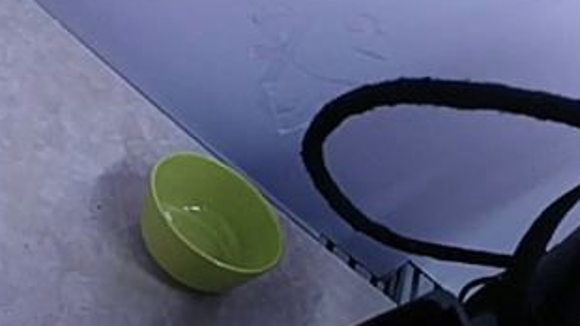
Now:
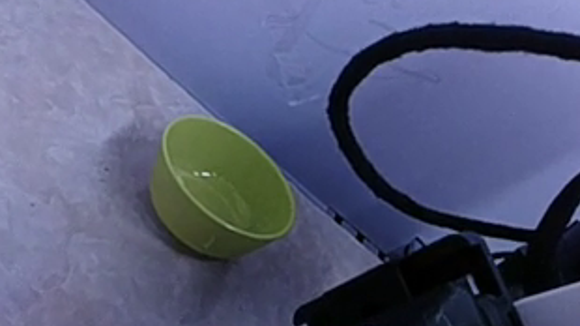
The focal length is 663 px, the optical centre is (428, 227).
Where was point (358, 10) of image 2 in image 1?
[344, 38]
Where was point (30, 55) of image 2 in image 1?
[22, 94]
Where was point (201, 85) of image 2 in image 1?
[192, 115]
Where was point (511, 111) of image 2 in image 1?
[498, 134]
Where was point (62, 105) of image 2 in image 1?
[54, 144]
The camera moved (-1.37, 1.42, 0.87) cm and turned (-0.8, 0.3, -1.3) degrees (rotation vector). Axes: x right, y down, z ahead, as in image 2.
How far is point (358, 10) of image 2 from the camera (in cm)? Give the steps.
In image 1: (344, 38)
Lens distortion: too large to triangulate
Estimated depth: about 61.5 cm
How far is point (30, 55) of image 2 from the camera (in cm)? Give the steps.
In image 1: (22, 94)
Lens distortion: too large to triangulate
Estimated depth: about 43.0 cm
